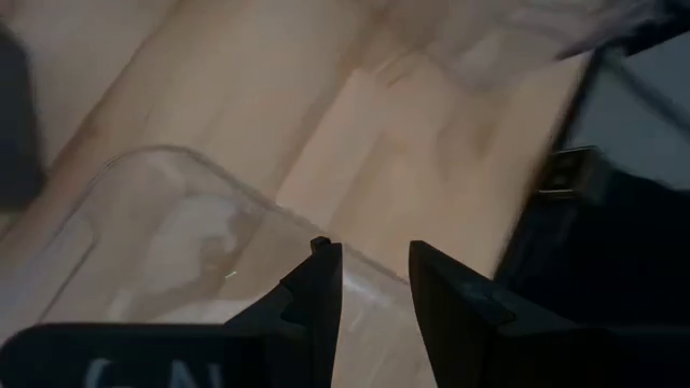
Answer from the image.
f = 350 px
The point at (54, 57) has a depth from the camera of 9 inches.
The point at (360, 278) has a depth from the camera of 11 inches.
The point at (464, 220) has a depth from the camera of 12 inches.
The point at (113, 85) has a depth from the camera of 10 inches.
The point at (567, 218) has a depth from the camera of 12 inches.
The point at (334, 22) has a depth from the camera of 12 inches.
